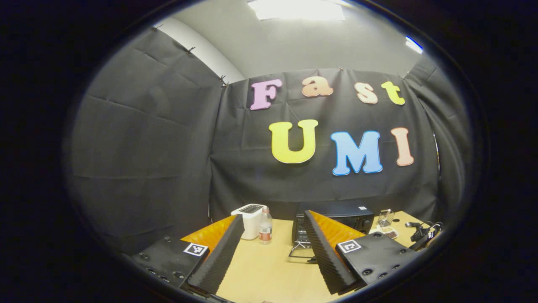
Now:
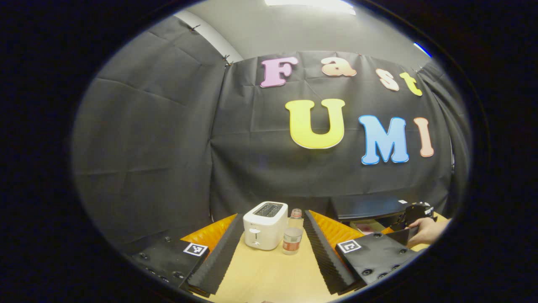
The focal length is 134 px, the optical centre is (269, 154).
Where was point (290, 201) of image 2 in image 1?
[271, 204]
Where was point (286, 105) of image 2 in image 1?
[270, 127]
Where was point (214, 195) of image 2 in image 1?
[213, 199]
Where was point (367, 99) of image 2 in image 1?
[342, 116]
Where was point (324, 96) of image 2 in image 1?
[301, 117]
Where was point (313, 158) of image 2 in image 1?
[291, 170]
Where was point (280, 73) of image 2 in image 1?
[267, 96]
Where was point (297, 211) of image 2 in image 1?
[265, 209]
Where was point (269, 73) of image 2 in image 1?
[257, 96]
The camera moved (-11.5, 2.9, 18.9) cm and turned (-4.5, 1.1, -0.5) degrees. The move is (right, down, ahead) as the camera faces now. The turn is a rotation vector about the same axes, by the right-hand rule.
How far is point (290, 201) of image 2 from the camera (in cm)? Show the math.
In image 1: (271, 204)
Lens distortion: too large to triangulate
Estimated depth ~ 70.8 cm
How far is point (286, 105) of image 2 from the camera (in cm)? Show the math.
In image 1: (270, 127)
Lens distortion: too large to triangulate
Estimated depth ~ 76.2 cm
